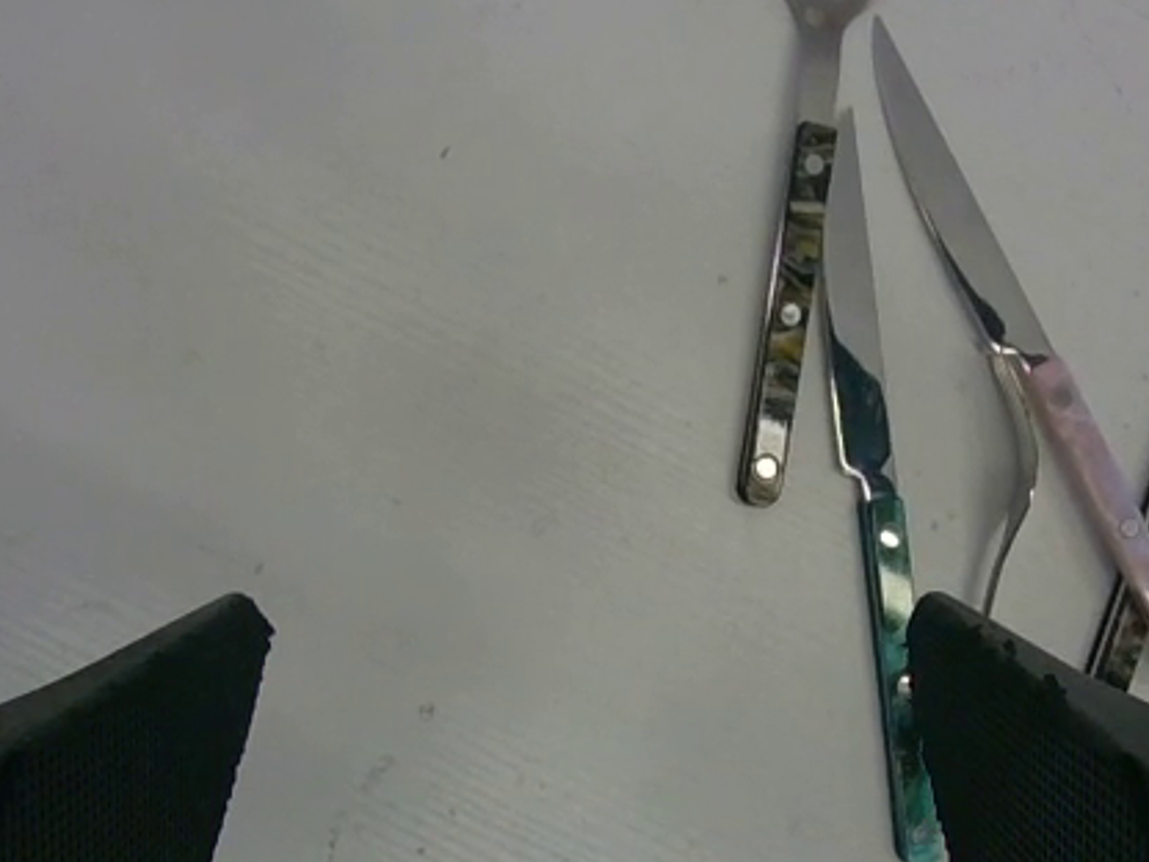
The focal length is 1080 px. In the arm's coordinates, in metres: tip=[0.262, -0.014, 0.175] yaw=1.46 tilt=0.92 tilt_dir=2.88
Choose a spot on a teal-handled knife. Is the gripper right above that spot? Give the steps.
Teal-handled knife: pixel (854, 346)
Spot straight below the gripper: (485, 616)
Error right in the image ≈ 0.112 m
Error up in the image ≈ 0.082 m
Image right, in the arm's axes = (cos(yaw), sin(yaw)) = (cos(1.46), sin(1.46)) = (0.111, 0.994)
Image up, in the arm's axes = (-sin(yaw), cos(yaw)) = (-0.994, 0.111)
Move = error right · image right + error up · image up = 0.112 · (0.111, 0.994) + 0.082 · (-0.994, 0.111) = (-0.069, 0.120) m
Goal = tip + move = (0.262, -0.014) + (-0.069, 0.120) = (0.193, 0.106) m
Length of the move = √((-0.069)² + 0.120²) = 0.138 m
Lined up (within 0.02 m)? 0.138 ≥ 0.02, so no
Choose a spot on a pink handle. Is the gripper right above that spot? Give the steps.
Pink handle: pixel (1050, 388)
Spot straight below the gripper: (485, 616)
Error right in the image ≈ 0.174 m
Error up in the image ≈ 0.071 m
Image right, in the arm's axes = (cos(yaw), sin(yaw)) = (cos(1.46), sin(1.46)) = (0.111, 0.994)
Image up, in the arm's axes = (-sin(yaw), cos(yaw)) = (-0.994, 0.111)
Move = error right · image right + error up · image up = 0.174 · (0.111, 0.994) + 0.071 · (-0.994, 0.111) = (-0.051, 0.181) m
Goal = tip + move = (0.262, -0.014) + (-0.051, 0.181) = (0.211, 0.167) m
Length of the move = √((-0.051)² + 0.181²) = 0.188 m
Lined up (within 0.02 m)? 0.188 ≥ 0.02, so no
